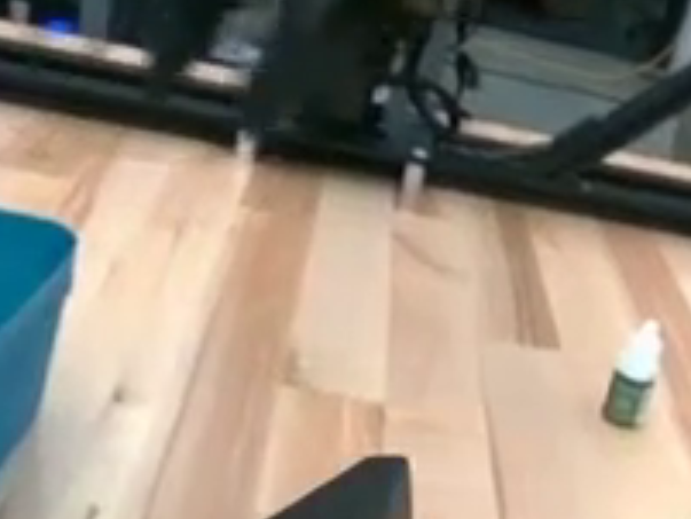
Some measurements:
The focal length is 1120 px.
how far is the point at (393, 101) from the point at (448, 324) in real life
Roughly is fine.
About 242 millimeters, straight-line.

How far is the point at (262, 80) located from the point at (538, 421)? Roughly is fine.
That's roughly 209 millimeters.

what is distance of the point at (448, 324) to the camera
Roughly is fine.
Close to 558 millimeters.

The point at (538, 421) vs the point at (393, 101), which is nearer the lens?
The point at (538, 421) is closer.

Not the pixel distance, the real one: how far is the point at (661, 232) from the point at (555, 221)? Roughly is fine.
Straight line: 84 millimeters.

